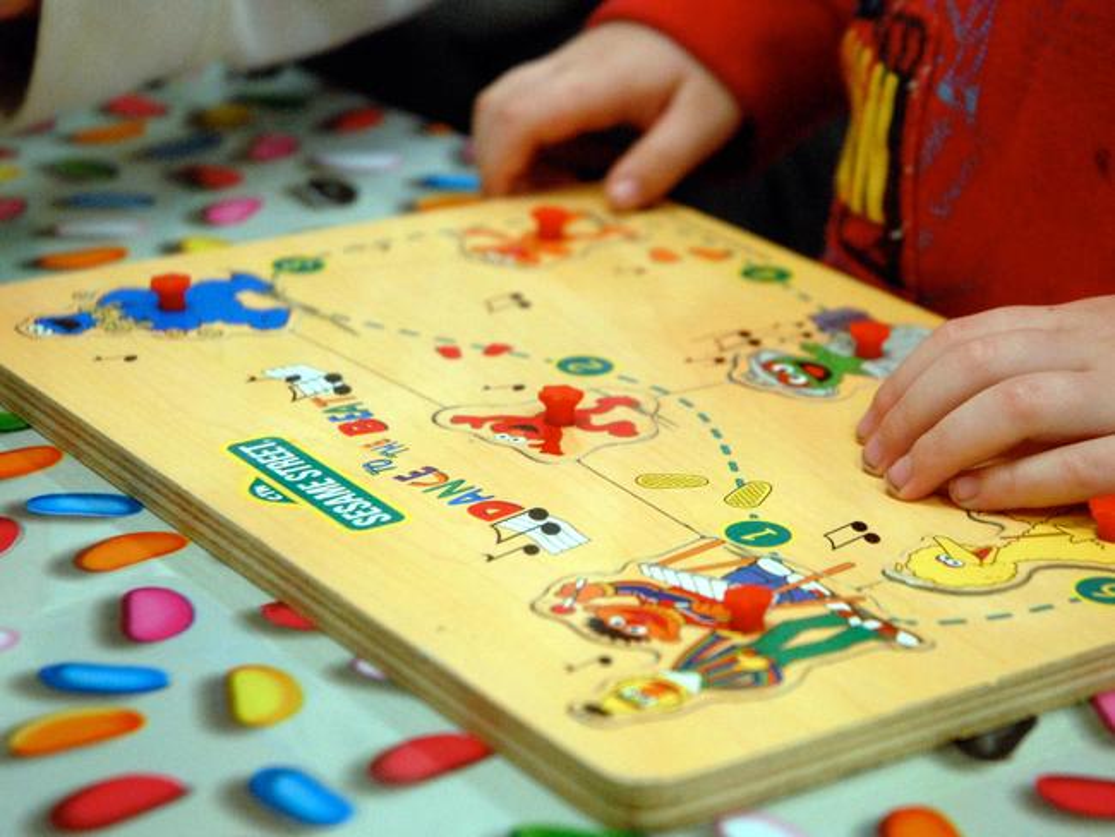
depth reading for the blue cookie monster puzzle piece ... 0.71 m
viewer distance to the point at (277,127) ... 0.95 m
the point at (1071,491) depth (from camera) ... 0.62 m
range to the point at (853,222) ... 0.83 m
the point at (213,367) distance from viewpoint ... 0.68 m
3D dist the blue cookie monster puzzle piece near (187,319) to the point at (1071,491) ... 0.26 m
